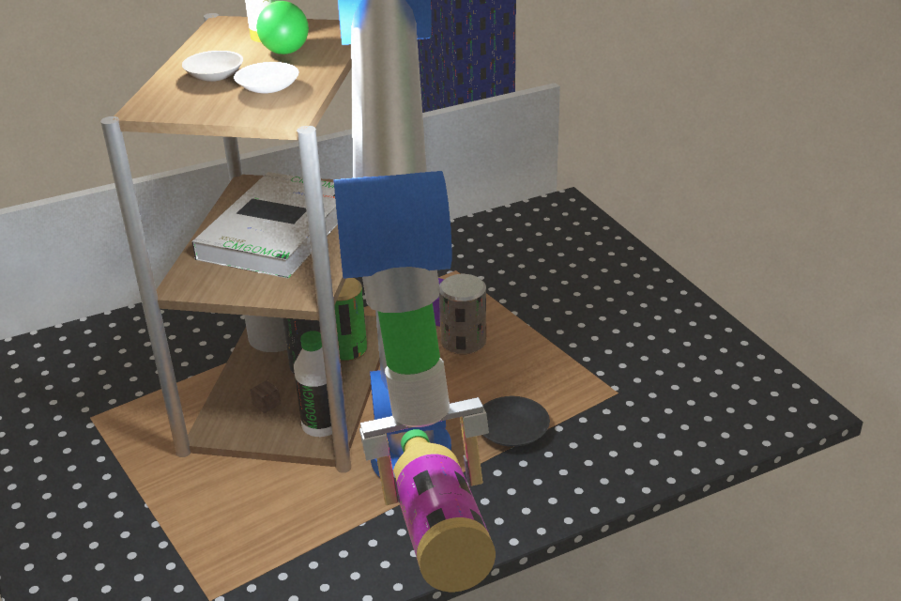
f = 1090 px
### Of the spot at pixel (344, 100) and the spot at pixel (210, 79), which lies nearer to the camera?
The spot at pixel (210, 79).

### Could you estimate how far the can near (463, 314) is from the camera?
~1.68m.

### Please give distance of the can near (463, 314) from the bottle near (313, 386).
~0.29m.

